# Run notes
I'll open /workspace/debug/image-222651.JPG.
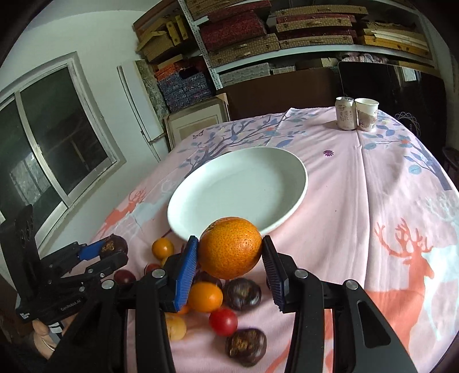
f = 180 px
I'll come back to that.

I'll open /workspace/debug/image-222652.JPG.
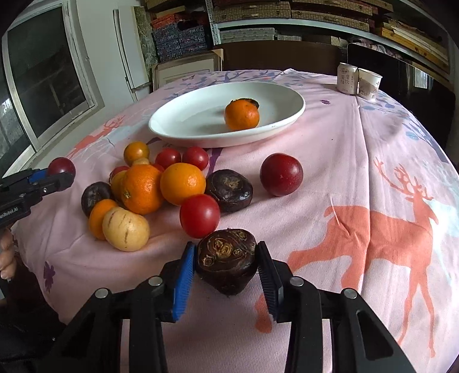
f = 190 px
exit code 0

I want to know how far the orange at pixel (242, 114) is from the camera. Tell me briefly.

The camera is 222 mm from the orange at pixel (242, 114).

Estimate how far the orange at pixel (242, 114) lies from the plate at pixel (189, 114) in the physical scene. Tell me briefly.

Best guess: 152 mm.

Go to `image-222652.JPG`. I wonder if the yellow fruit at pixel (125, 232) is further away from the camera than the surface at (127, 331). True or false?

true

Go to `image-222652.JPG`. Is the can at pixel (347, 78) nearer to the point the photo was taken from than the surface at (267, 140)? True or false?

false

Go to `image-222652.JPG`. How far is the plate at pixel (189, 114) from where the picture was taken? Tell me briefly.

The depth is 333 mm.

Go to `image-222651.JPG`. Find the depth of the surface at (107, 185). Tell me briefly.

Somewhere near 1098 mm.

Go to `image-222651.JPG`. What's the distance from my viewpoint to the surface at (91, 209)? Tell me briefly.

Around 965 mm.

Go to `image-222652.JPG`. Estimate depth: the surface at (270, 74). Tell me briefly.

Somewhere near 542 mm.

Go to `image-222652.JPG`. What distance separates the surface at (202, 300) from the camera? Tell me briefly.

Around 103 mm.

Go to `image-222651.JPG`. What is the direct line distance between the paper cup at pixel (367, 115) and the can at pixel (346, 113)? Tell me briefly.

It comes to 65 mm.

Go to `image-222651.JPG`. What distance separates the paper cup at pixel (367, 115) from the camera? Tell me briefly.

About 328 mm from the camera.

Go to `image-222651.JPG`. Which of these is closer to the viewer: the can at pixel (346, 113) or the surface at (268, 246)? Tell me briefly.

Pretty sure it's the surface at (268, 246).

